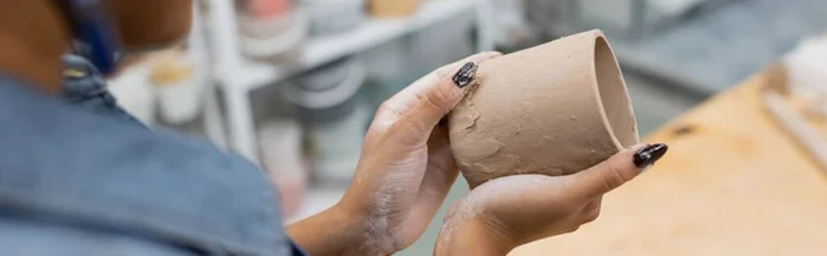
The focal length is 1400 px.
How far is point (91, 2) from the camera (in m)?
0.551
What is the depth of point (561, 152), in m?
0.737
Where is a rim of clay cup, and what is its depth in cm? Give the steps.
Position in the image: (612, 94)
Endpoints: (596, 30), (626, 147)
Apparent size = √((626 − 596)² + (147 − 30)²) = 121 px
True size ≈ 6.7 cm
Depth = focal length × true size ÷ apparent size = 1400 × 6.7 ÷ 121 = 77.5 cm
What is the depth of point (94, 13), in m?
0.550
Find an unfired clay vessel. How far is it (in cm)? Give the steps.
Position in the image: (543, 112)
Endpoints: (451, 146), (623, 81)
Apparent size = √((623 − 451)² + (146 − 81)²) = 184 px
True size ≈ 9.8 cm
Depth = focal length × true size ÷ apparent size = 1400 × 9.8 ÷ 184 = 74.6 cm
